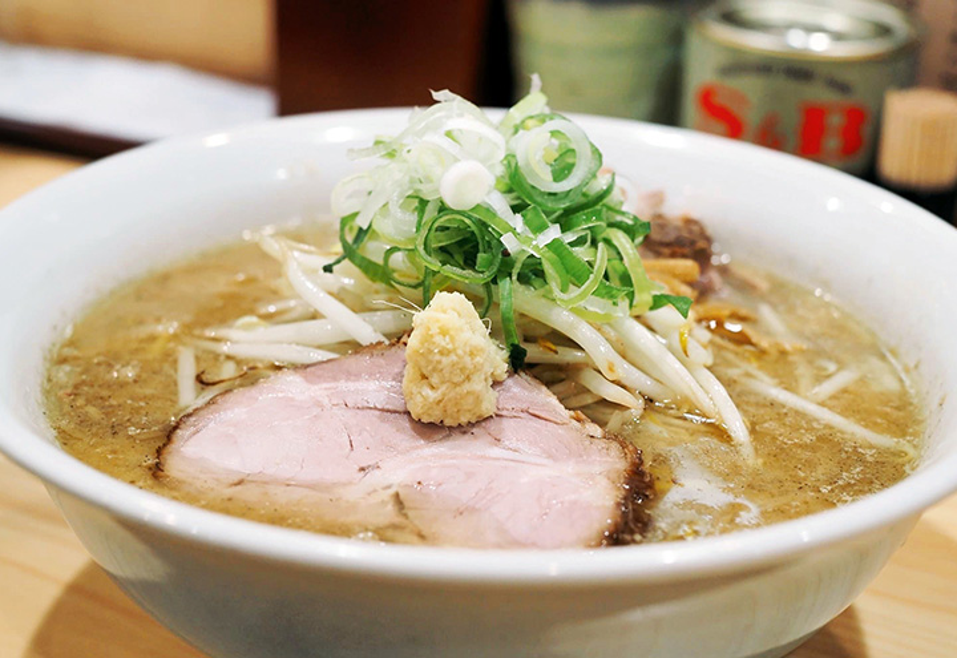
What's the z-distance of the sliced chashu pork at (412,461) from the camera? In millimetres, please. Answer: Depth: 284mm.
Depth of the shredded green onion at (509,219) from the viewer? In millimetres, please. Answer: That's 316mm.
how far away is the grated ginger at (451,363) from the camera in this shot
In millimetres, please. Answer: It's roughly 282mm from the lens.
